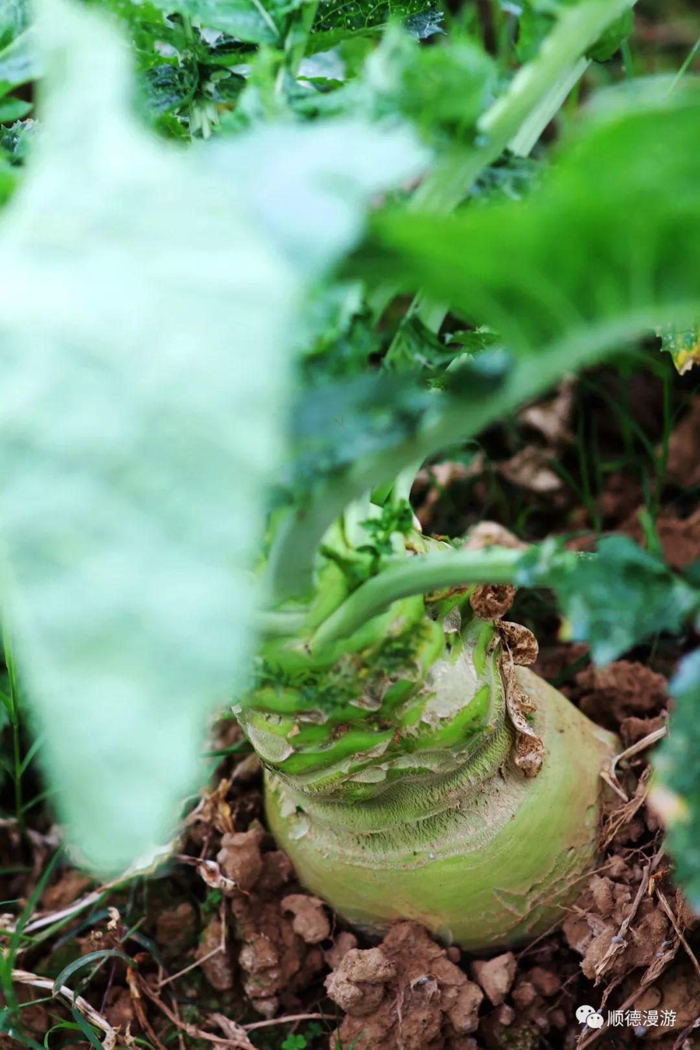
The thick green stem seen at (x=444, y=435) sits 45.4cm from the camera.
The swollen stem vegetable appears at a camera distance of 54.1cm.
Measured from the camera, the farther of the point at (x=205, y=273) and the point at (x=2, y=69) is the point at (x=2, y=69).
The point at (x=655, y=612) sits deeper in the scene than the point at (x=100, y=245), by 6.7cm.
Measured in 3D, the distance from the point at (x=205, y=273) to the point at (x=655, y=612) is 16.7cm.
